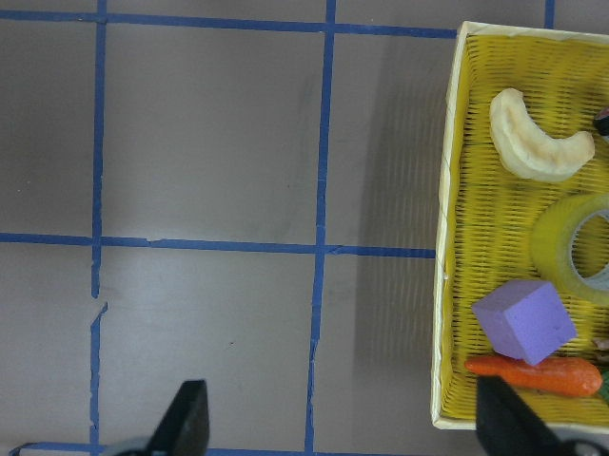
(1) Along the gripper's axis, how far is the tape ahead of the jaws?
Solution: About 28.7 cm.
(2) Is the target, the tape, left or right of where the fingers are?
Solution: Right.
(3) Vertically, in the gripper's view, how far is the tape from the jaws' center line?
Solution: Up by 2.9 cm.
